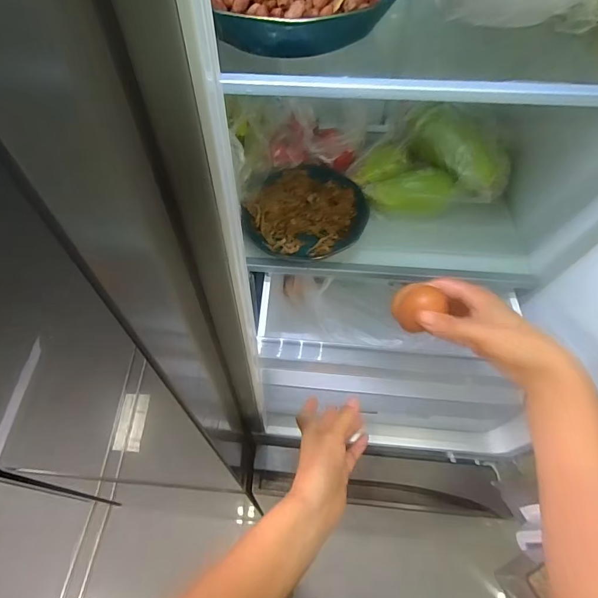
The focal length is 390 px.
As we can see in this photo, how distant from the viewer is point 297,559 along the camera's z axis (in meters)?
0.348

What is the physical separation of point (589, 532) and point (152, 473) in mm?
1317

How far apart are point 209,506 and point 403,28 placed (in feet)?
5.009

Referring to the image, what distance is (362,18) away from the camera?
0.929 ft

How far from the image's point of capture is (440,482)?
0.634 metres

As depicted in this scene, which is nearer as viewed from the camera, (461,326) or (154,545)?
(461,326)

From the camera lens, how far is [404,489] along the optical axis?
2.106ft

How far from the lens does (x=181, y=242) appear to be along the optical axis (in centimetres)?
22.1

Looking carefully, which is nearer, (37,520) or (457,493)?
(457,493)

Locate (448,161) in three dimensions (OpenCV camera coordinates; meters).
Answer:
(0.184, -0.173, 0.485)

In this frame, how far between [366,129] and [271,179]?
16.0 centimetres

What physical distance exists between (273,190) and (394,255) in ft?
0.621

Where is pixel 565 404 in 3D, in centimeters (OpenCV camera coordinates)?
(21.4, 8.3, 33.3)

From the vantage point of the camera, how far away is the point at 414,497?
640 millimetres

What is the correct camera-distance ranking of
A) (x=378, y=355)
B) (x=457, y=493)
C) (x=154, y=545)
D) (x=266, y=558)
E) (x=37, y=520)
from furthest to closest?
(x=37, y=520) > (x=154, y=545) > (x=457, y=493) > (x=378, y=355) > (x=266, y=558)

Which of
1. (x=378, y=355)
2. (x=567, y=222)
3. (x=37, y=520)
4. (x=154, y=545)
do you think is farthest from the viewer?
(x=37, y=520)

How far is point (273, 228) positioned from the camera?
0.508 metres

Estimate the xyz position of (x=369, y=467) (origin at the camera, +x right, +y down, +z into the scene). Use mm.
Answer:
(107, 260, 637)

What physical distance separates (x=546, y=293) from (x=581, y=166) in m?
0.147

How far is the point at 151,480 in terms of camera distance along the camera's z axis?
1.336 metres

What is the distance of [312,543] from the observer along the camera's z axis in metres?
0.359

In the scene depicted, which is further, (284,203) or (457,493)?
(457,493)

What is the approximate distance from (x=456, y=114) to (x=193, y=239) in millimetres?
410
